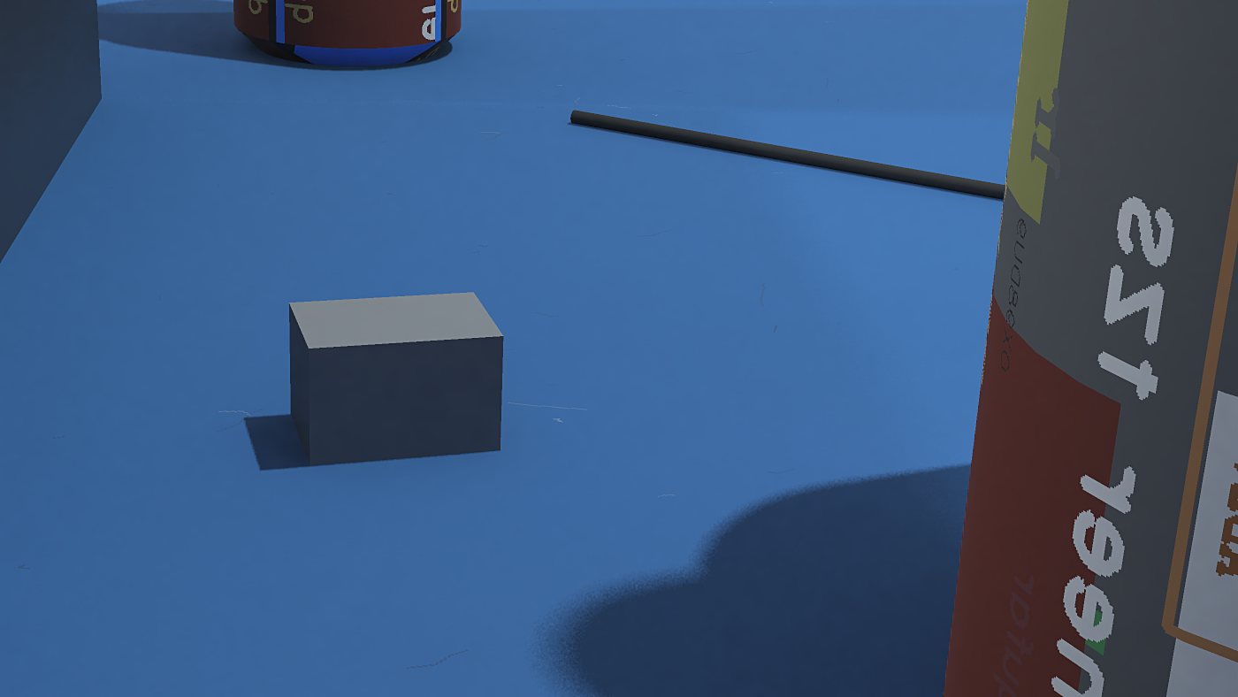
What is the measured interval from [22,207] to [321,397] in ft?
0.41

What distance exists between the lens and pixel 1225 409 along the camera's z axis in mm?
156

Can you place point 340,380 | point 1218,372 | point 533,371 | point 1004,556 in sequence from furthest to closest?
point 533,371, point 340,380, point 1004,556, point 1218,372

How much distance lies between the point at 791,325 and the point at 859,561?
0.296ft

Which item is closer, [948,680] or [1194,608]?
[1194,608]

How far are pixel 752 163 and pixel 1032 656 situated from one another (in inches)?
10.81

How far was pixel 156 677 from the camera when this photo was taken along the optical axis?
0.23m

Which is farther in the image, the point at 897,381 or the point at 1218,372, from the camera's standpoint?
the point at 897,381

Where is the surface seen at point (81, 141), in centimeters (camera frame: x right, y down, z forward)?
(-11.9, -4.6, 43.6)

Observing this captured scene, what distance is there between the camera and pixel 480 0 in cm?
60.3

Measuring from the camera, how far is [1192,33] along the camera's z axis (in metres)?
0.15

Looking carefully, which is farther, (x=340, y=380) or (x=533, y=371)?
(x=533, y=371)

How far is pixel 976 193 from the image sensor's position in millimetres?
429

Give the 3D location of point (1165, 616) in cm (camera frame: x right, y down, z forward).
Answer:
(4.6, 2.2, 16.5)

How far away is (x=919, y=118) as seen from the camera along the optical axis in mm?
491

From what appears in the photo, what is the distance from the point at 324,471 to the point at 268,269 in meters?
0.09

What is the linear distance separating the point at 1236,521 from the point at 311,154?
30.6 cm

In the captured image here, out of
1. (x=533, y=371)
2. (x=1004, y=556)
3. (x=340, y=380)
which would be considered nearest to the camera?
(x=1004, y=556)

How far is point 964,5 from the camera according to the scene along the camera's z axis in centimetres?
63.1

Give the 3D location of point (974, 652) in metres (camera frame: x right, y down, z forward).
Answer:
(0.035, 0.030, 0.192)

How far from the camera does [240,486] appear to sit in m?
0.28

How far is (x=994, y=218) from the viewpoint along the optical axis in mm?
415

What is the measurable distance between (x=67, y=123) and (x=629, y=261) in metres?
0.14
